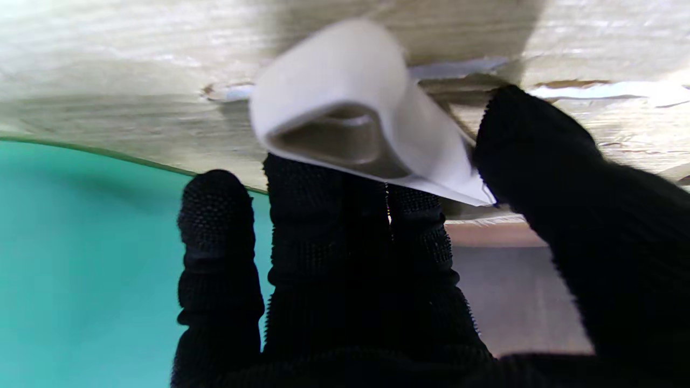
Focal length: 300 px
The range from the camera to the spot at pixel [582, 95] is 7.4 cm.
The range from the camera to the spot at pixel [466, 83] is 6.8 cm.
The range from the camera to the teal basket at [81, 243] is 9.8 cm.
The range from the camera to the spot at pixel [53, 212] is 9.4 cm.
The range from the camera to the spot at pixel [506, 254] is 42.0 cm.
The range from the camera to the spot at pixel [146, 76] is 6.4 cm.
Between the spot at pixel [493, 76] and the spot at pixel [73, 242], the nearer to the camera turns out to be the spot at pixel [493, 76].
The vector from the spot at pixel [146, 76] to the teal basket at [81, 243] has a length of 7.1 cm.
